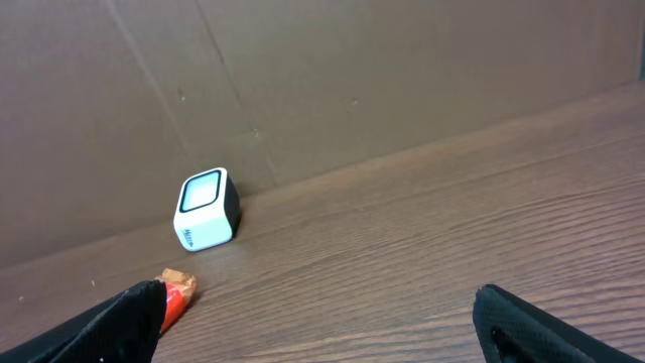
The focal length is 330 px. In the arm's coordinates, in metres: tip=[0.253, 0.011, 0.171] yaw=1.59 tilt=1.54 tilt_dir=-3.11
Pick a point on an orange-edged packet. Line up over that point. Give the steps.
Orange-edged packet: at (179, 281)
Where the gripper would land: below the picture
Gap right in the picture ~ -0.258 m
Gap up in the picture ~ 0.259 m
Picture right, in the arm's axes = (cos(yaw), sin(yaw)) = (cos(1.59), sin(1.59)) = (-0.019, 1.000)
Picture up, in the arm's axes = (-sin(yaw), cos(yaw)) = (-1.000, -0.019)
Move = gap right * picture right + gap up * picture up = -0.258 * (-0.019, 1.000) + 0.259 * (-1.000, -0.019) = (-0.254, -0.263) m
Target = tip + move = (0.253, 0.011) + (-0.254, -0.263) = (-0.001, -0.252) m
Length of the move = sqrt((-0.254)**2 + (-0.263)**2) = 0.366 m
Lined up before moving (within 0.02 m)? 0.366 >= 0.02, so no
